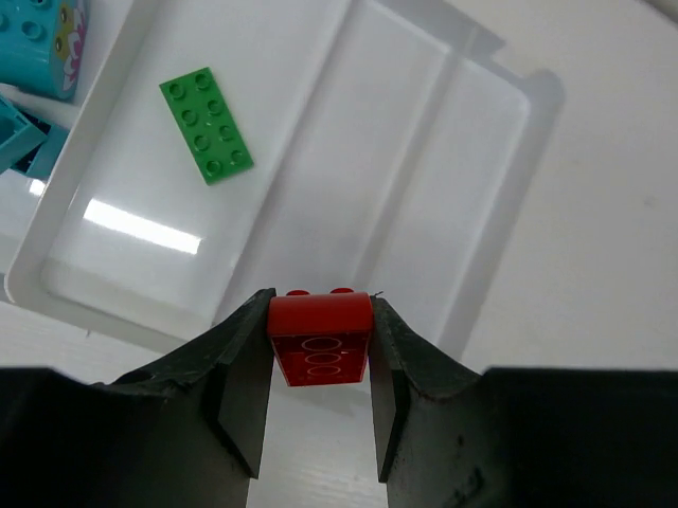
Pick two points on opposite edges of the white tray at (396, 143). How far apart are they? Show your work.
Actual span ~ 31.5 cm
Edge pixels: (54, 173), (530, 178)
Span in pixels = sqrt((530 - 54)**2 + (178 - 173)**2) = 476 px
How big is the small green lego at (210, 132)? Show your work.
Actual span ~ 6.3 cm
Edge pixels: (184, 76), (230, 175)
Span in pixels = sqrt((230 - 184)**2 + (175 - 76)**2) = 109 px
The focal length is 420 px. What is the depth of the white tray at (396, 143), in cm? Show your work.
Depth = focal length * actual span / span in pixels = 420 * 31.5 / 476 = 27.8 cm
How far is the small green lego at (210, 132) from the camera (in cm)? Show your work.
Depth = focal length * actual span / span in pixels = 420 * 6.3 / 109 = 24.3 cm
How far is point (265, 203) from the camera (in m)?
0.271
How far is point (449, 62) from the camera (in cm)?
29.7
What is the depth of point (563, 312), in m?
0.336
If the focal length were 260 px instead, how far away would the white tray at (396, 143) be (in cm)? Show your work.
Depth = focal length * actual span / span in pixels = 260 * 31.5 / 476 = 17.2 cm
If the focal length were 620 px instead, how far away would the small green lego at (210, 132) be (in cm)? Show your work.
Depth = focal length * actual span / span in pixels = 620 * 6.3 / 109 = 35.8 cm
